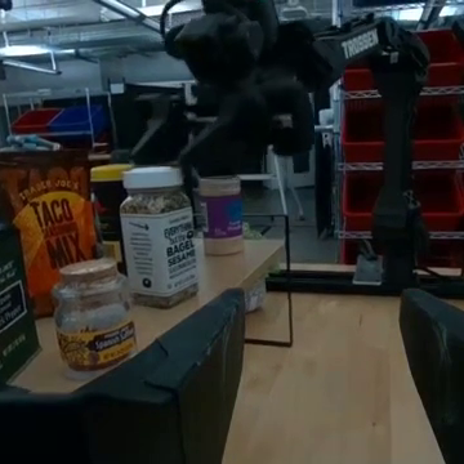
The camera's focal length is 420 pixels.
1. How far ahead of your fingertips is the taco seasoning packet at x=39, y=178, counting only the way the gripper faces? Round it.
Around 18 centimetres to go.
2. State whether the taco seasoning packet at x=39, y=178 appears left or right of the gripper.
From what I can see, left.
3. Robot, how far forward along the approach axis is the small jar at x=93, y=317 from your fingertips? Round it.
About 9 centimetres, forward only.
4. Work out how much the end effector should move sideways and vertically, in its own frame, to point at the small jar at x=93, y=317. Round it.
Shift 11 centimetres to the left and 6 centimetres down.
